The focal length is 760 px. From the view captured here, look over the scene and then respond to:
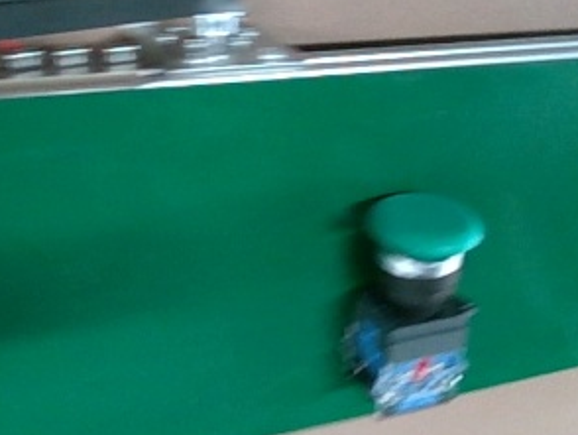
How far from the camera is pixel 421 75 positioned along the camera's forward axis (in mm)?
264

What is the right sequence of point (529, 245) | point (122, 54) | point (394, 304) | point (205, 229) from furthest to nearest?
1. point (529, 245)
2. point (394, 304)
3. point (205, 229)
4. point (122, 54)

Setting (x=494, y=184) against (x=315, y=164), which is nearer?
(x=315, y=164)

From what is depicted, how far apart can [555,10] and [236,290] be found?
0.676ft

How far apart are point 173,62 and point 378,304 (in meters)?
0.119

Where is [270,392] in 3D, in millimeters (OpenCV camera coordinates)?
(-8, 67, 297)

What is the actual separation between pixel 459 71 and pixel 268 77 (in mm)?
72

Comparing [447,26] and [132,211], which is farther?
[447,26]

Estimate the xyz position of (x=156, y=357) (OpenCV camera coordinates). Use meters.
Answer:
(-0.047, 0.049, 0.271)

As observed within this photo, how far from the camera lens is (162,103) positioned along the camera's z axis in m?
0.231

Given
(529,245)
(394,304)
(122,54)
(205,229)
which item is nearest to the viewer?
(122,54)

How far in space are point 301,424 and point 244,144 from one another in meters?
0.124

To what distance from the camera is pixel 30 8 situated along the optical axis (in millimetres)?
214

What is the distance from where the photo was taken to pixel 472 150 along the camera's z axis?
0.286m

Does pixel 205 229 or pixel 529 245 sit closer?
pixel 205 229

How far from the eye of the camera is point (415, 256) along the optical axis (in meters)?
0.274

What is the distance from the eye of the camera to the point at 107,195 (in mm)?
238

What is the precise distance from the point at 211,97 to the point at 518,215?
5.54 inches

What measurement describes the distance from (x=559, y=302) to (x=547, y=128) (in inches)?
3.34

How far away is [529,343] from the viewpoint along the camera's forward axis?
13.51 inches

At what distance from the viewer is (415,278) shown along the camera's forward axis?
10.98 inches

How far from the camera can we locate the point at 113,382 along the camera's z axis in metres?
0.269

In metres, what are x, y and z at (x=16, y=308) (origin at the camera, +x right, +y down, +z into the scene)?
(-0.088, 0.029, 0.243)
